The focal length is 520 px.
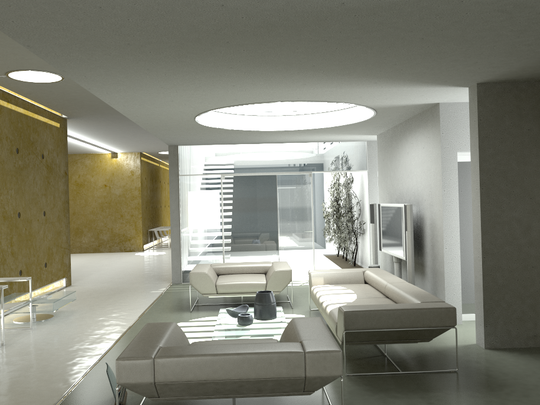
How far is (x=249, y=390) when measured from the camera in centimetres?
352

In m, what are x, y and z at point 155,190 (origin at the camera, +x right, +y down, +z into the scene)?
(-4.36, -0.44, 19.85)

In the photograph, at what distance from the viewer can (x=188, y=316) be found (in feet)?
23.8

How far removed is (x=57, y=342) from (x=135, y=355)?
10.2 ft

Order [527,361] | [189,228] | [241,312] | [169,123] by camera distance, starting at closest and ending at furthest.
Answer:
[527,361], [241,312], [169,123], [189,228]

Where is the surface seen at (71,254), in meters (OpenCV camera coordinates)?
(-6.49, 1.69, 17.11)

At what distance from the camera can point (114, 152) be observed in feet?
55.9

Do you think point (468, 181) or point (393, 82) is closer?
point (393, 82)

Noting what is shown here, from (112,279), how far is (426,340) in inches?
307

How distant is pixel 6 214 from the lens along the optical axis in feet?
25.2

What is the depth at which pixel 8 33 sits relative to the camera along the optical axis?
11.1 ft

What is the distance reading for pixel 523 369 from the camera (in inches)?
184

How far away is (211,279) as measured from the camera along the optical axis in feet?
24.6

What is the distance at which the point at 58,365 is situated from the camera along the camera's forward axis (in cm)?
516

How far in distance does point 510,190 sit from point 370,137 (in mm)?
4613

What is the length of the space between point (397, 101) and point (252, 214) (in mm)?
4660

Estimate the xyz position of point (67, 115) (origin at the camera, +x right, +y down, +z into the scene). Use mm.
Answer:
(-3867, -1660, 9935)

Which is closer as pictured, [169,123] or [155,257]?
[169,123]

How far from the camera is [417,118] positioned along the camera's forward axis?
7.20 m

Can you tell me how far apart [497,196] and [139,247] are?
1373cm

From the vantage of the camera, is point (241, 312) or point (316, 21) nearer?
point (316, 21)

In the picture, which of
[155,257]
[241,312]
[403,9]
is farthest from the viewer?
[155,257]

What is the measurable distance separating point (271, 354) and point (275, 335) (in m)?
1.95
